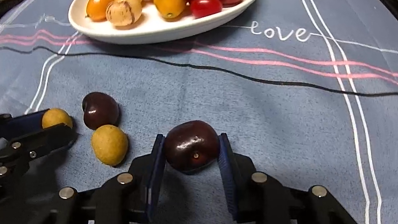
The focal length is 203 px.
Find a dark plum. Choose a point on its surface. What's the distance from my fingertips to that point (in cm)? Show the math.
Where the fingertips would meet: pixel (194, 144), depth ≈ 12.9 cm
Dark plum: pixel (191, 146), depth ≈ 10.5 cm
Forward = object depth - fingertip depth = 10.5 - 12.9 = -2.4 cm
Right of the fingertips ≈ -0.2 cm
Down from the fingertips ≈ -0.6 cm
Straight-line distance = sqrt(forward^2 + right^2 + down^2) = sqrt((-2.4)^2 + (-0.2)^2 + (-0.6)^2) = 2.5 cm
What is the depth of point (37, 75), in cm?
18.8
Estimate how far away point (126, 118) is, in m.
0.152
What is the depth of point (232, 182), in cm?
7.8
